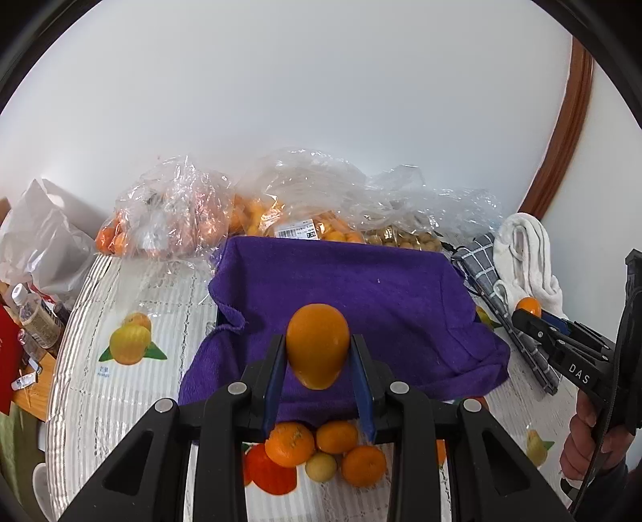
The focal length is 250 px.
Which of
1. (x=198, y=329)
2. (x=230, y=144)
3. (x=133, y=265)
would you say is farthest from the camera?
(x=230, y=144)

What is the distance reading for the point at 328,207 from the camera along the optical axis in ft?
1.171

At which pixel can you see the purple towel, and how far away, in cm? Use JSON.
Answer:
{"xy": [361, 305], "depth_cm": 30.1}

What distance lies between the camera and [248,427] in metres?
0.063

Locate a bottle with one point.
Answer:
[36,321]

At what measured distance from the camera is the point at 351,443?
172 millimetres

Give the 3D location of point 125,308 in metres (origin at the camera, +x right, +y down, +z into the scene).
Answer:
(-0.228, 0.036, 0.227)

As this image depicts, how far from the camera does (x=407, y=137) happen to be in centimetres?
35.9

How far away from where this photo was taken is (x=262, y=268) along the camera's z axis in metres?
0.301

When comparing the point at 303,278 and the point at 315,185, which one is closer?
the point at 303,278

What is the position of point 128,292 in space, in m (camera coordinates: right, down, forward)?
(-0.236, 0.017, 0.242)

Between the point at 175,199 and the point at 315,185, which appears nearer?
the point at 175,199

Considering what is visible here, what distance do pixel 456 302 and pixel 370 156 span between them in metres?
0.276

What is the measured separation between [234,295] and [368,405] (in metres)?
0.209

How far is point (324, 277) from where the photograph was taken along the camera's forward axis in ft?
1.054

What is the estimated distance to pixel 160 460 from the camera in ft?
0.130

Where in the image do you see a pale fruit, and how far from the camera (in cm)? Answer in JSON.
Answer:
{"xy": [321, 468], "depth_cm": 15.4}

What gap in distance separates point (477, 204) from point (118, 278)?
569mm

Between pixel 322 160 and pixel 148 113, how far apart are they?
0.294m

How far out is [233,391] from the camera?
7.2 centimetres
